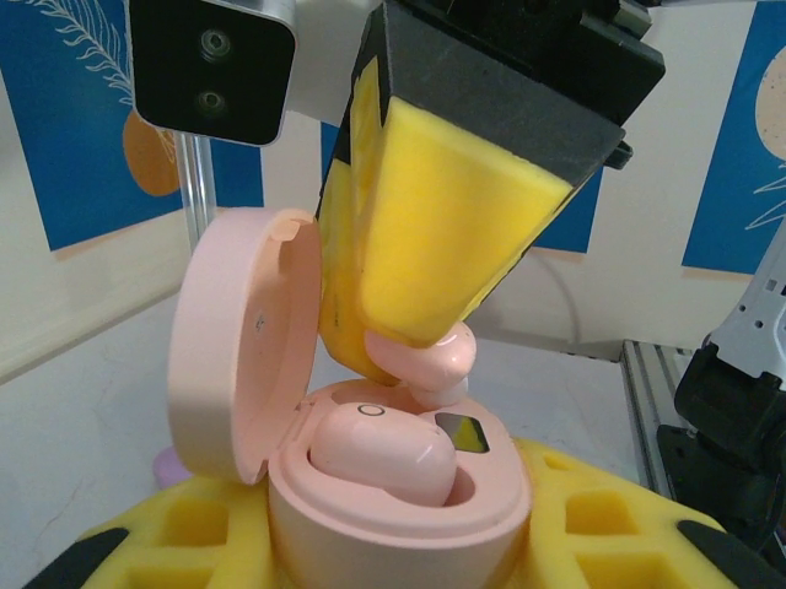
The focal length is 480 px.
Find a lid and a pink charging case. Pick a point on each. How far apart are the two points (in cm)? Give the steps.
Lid: pixel (240, 350), depth ≈ 5.3 cm
Pink charging case: pixel (405, 523), depth ≈ 5.6 cm
Offset across the image ≈ 2.7 cm
Depth offset = 5.6 - 5.3 = 0.3 cm
Distance = √(offset across the image² + depth offset²) = √(2.7² + 0.3²) = 2.7 cm
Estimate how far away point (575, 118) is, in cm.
9.7
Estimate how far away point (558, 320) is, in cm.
74.0
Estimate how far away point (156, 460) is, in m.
0.43
